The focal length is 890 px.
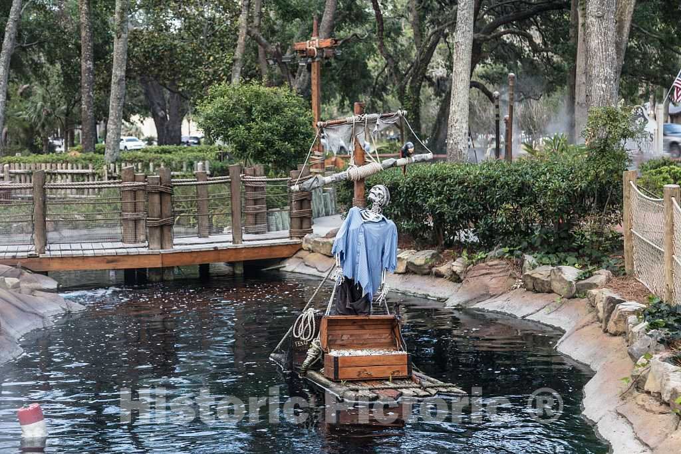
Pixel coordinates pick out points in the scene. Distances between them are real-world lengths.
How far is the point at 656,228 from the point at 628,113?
380 cm

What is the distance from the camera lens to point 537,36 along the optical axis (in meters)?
40.3

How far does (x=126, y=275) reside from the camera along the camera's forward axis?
66.0 feet

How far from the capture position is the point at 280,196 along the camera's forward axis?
73.0ft

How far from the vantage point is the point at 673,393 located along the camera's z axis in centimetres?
816

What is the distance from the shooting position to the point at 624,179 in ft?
46.4

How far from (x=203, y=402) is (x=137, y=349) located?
3.22 m

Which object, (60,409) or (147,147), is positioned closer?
(60,409)

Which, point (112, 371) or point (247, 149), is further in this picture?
point (247, 149)

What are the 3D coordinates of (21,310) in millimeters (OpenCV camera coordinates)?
(-5404, 1420, 15062)

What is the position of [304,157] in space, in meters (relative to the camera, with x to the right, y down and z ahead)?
(-0.97, -1.88, 24.17)

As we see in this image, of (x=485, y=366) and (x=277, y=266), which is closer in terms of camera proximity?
(x=485, y=366)

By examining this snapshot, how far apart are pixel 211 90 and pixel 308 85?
8399mm

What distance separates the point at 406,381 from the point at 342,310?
1666mm

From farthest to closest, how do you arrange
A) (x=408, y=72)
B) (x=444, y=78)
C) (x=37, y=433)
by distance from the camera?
(x=444, y=78)
(x=408, y=72)
(x=37, y=433)

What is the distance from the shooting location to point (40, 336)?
14.3 m

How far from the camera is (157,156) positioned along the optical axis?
89.8ft

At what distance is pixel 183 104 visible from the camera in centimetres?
5294

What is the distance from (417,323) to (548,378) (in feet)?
12.4

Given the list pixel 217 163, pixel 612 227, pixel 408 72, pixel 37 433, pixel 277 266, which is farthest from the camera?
pixel 408 72

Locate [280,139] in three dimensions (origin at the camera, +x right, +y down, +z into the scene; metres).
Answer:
(-1.58, -2.31, 23.38)

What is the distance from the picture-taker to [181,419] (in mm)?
9727

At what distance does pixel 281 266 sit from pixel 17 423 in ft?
37.7
